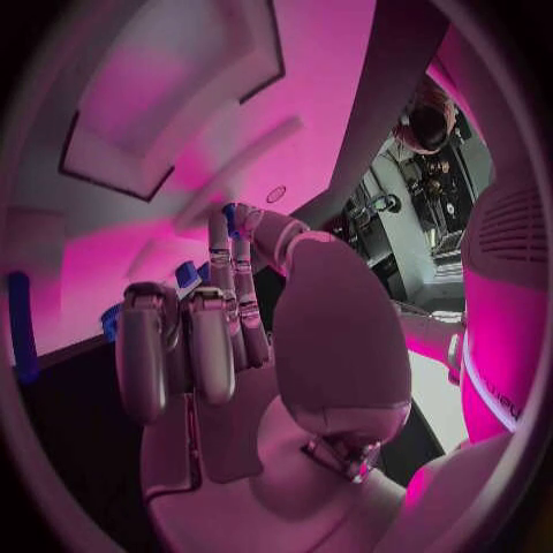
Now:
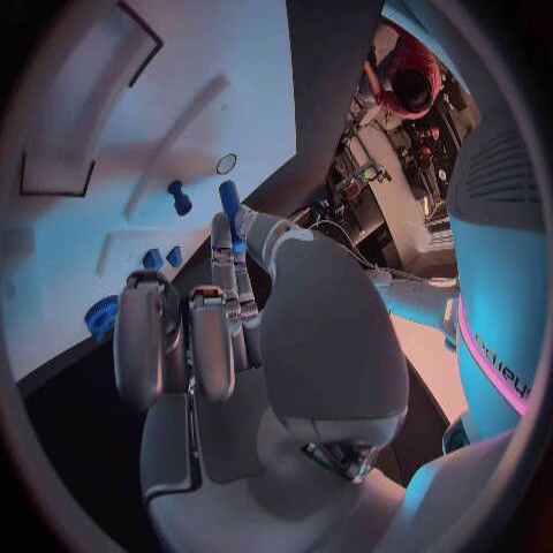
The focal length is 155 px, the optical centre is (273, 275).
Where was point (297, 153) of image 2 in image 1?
[329, 188]
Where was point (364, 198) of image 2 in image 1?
[373, 228]
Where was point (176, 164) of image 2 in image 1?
[236, 186]
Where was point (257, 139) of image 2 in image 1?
[304, 174]
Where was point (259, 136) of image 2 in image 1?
[307, 171]
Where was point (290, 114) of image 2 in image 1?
[335, 155]
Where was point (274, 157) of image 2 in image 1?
[311, 190]
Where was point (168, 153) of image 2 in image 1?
[233, 174]
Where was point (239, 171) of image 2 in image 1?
[283, 201]
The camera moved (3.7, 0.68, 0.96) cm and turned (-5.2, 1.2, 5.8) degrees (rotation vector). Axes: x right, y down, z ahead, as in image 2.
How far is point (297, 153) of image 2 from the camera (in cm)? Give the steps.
In image 1: (329, 188)
Lens distortion: too large to triangulate
Estimated depth ≈ 21.5 cm
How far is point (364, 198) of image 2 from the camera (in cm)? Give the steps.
In image 1: (373, 228)
Lens distortion: too large to triangulate
Estimated depth ≈ 124.2 cm
